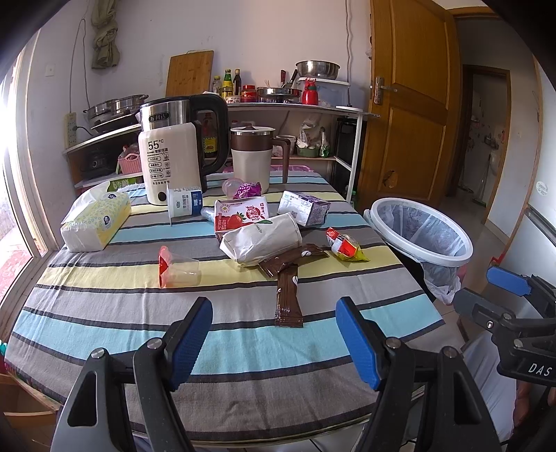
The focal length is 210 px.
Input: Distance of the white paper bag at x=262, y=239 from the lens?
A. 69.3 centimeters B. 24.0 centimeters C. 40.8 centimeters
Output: B
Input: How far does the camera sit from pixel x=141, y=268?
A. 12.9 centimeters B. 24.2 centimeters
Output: B
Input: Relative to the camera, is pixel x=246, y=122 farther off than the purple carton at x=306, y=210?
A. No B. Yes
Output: B
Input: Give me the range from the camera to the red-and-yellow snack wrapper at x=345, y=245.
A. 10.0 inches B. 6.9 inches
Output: A
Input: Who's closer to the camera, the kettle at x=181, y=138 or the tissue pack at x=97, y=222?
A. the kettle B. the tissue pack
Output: B
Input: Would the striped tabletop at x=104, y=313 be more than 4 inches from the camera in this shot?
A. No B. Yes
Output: B
